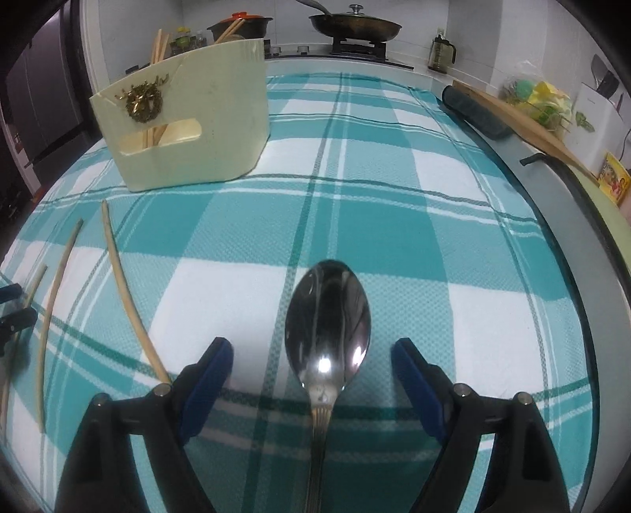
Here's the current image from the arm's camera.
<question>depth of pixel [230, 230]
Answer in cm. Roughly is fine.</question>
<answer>16cm</answer>
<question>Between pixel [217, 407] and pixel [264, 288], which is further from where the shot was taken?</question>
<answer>pixel [264, 288]</answer>
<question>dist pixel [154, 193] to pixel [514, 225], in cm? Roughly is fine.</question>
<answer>35cm</answer>
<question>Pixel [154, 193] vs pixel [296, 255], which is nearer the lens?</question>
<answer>pixel [296, 255]</answer>
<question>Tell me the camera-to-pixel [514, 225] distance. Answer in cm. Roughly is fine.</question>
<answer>17cm</answer>
